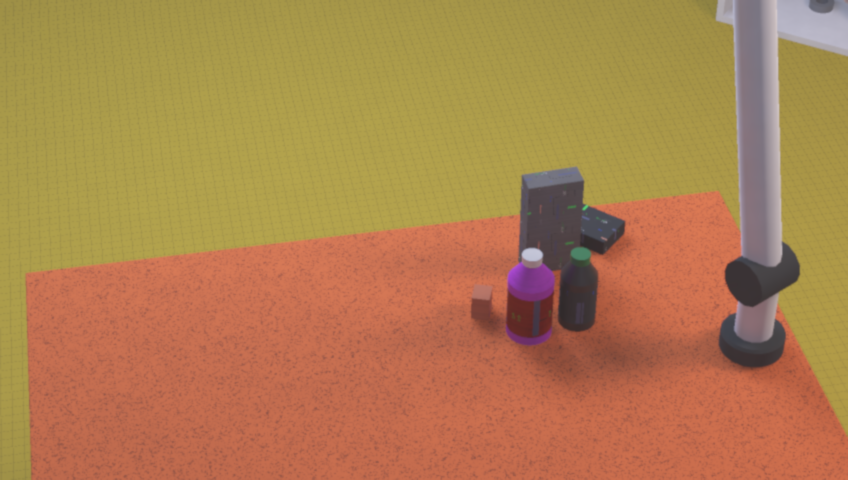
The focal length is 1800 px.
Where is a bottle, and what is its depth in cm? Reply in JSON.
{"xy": [530, 300], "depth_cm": 265.6}
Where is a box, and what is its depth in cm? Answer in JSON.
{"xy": [600, 230], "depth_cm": 288.3}
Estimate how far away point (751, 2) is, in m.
2.374
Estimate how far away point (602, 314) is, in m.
2.767
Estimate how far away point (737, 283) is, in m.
2.607
